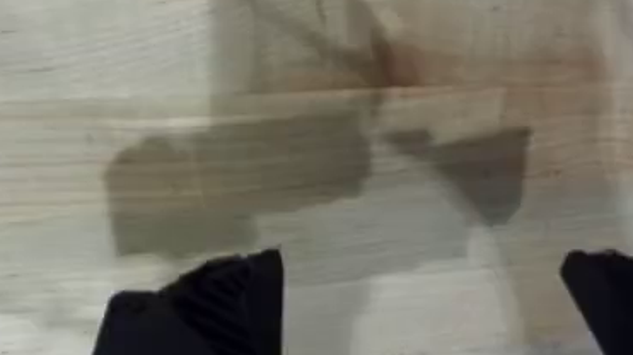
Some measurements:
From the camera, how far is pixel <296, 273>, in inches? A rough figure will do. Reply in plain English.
Estimated at 11 inches.
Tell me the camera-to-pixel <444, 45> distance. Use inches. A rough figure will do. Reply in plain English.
Looks like 11 inches.
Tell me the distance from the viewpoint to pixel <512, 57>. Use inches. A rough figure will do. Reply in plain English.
Pixel <512, 57> sits about 11 inches away.
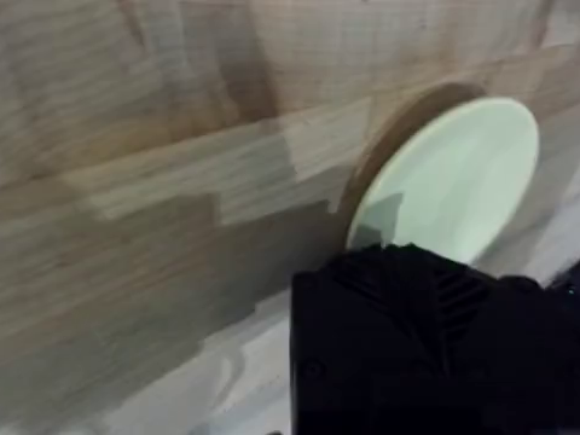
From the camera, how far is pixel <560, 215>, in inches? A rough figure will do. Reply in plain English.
Estimated at 16 inches.
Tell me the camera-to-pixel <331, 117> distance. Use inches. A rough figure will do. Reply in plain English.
Looks like 6 inches.
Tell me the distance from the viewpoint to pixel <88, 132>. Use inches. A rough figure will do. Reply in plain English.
Pixel <88, 132> sits about 4 inches away.
